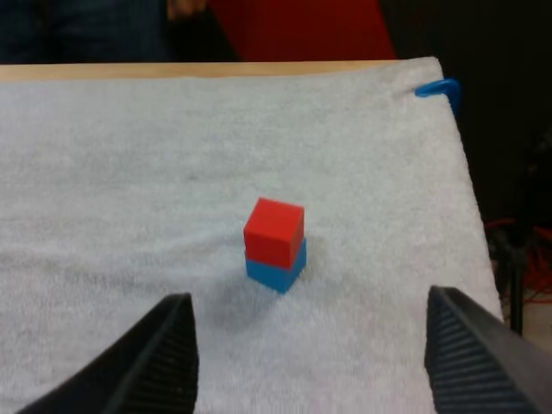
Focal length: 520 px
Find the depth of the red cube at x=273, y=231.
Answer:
0.418 m
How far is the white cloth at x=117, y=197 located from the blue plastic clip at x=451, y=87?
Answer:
0.425 m
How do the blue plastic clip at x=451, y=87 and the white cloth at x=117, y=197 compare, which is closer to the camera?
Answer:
the white cloth
